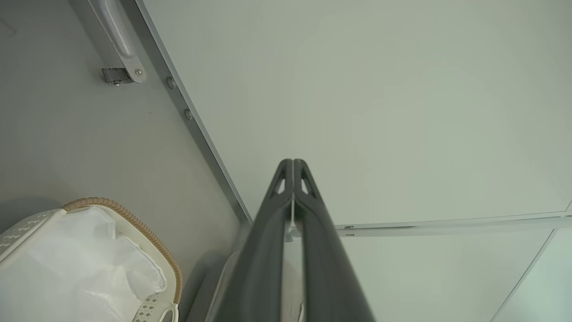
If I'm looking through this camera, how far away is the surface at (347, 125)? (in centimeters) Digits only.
62.5
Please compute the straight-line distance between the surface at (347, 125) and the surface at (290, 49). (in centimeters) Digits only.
25.6
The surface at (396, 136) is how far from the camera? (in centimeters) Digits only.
61.5
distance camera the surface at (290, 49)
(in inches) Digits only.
20.9
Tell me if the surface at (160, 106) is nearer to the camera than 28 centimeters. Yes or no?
no
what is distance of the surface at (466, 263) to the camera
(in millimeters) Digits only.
900
